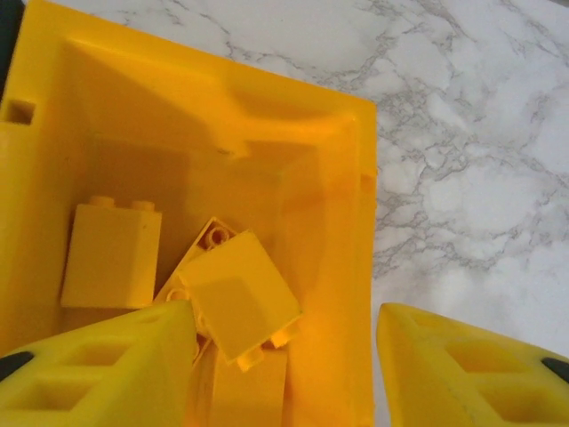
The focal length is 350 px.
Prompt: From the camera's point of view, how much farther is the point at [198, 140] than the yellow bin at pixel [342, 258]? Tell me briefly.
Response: Roughly 34mm farther from the camera.

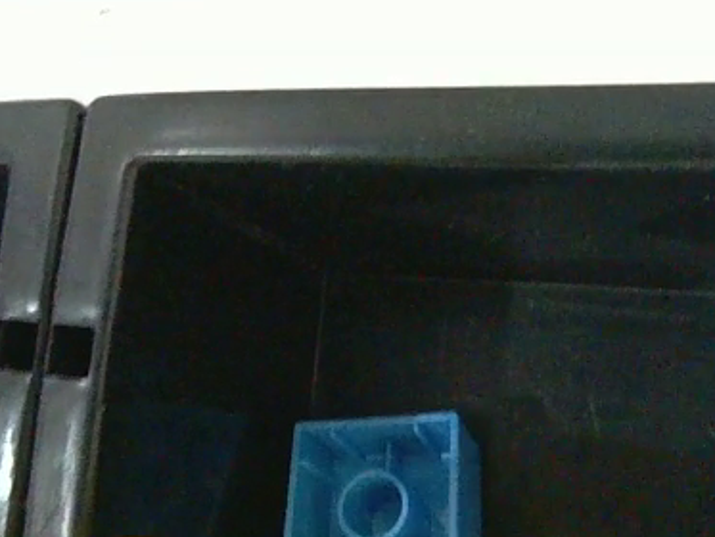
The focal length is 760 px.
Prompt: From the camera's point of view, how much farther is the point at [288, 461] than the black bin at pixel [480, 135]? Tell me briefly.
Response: Roughly 65mm farther from the camera.

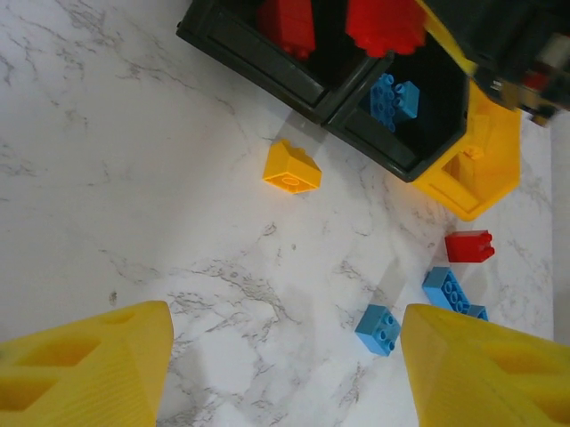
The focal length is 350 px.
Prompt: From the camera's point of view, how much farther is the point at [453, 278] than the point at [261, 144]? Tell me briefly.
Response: Roughly 114mm farther from the camera.

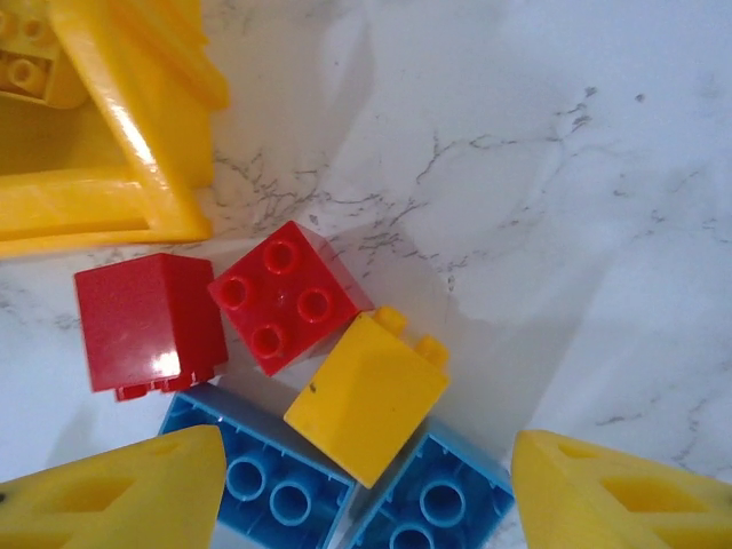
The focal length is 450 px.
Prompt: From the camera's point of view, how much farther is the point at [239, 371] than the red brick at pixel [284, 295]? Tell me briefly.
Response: Roughly 41mm farther from the camera.

